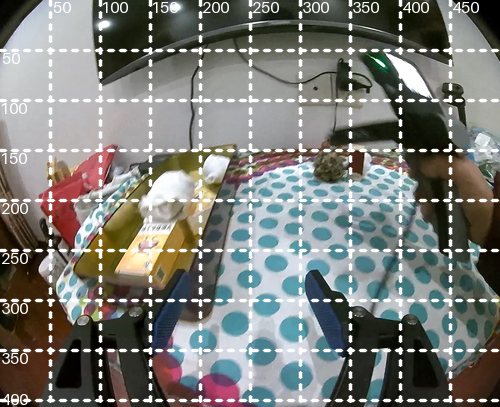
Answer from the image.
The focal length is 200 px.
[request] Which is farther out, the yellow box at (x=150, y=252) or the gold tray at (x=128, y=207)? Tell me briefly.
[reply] The gold tray is deeper.
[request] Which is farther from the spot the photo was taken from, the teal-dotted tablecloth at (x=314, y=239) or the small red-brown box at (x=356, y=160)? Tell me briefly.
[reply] The small red-brown box, by depth.
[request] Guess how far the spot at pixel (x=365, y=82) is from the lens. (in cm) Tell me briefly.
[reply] Estimated at 36.8 centimetres.
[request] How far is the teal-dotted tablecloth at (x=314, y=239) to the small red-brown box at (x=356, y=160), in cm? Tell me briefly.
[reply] The distance is about 18.1 centimetres.
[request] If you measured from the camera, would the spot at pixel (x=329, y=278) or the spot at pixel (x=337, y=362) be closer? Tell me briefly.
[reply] The spot at pixel (x=337, y=362) is nearer the lens.
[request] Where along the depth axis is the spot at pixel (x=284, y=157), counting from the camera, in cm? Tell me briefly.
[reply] About 45.3 centimetres from the camera.
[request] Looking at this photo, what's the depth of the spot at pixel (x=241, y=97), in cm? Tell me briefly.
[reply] Close to 45.1 centimetres.
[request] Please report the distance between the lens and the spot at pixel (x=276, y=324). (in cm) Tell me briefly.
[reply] I'd estimate 14.2 centimetres.
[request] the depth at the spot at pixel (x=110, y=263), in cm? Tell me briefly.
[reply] It's 20.7 centimetres away.
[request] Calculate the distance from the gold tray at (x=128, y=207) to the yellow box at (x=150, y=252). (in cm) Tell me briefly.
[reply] Estimated: 12.5 centimetres.
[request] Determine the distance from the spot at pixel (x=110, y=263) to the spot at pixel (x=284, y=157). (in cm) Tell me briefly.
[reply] Roughly 40.7 centimetres.
